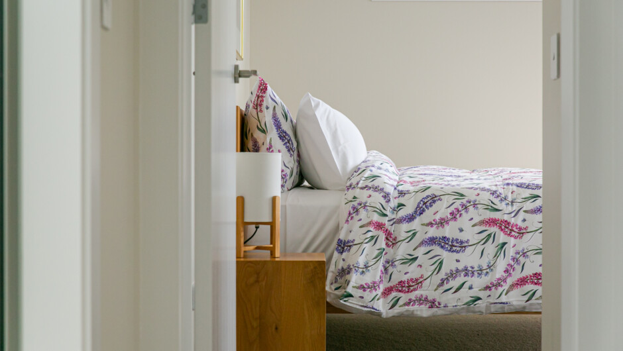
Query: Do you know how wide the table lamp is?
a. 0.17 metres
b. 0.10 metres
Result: a
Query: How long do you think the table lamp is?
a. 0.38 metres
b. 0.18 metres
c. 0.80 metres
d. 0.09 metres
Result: a
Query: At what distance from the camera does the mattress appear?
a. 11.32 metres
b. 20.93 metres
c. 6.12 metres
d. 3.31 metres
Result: d
